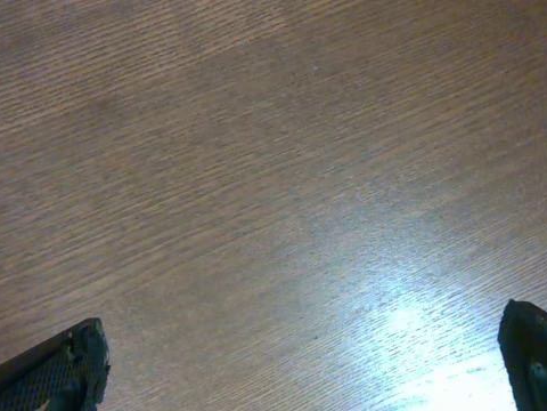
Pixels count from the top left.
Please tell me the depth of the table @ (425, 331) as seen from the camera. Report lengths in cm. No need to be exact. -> Approximately 26 cm.
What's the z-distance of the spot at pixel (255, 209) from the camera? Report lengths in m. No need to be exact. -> I'd say 0.23 m.
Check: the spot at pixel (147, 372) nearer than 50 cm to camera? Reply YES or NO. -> YES
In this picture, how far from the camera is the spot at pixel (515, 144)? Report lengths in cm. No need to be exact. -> I'd say 25 cm.
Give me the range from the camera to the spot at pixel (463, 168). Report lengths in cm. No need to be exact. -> The depth is 25 cm.
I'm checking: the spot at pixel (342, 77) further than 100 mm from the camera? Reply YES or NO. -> YES
